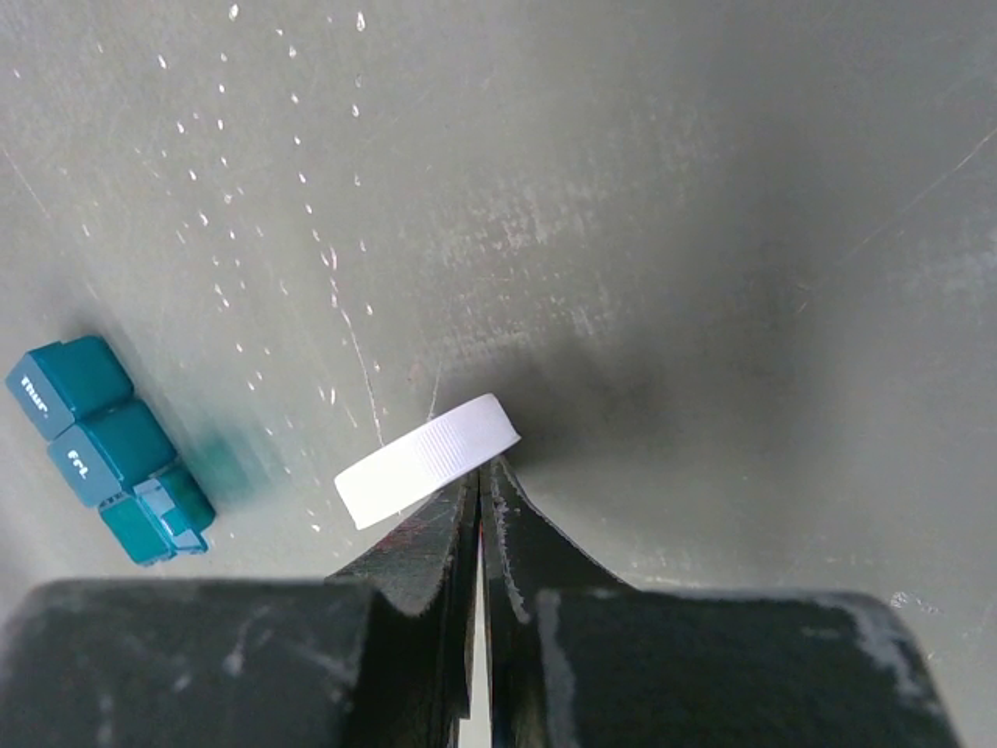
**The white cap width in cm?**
1.2 cm

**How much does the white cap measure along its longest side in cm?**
3.8 cm

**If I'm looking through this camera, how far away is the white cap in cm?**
11.6 cm

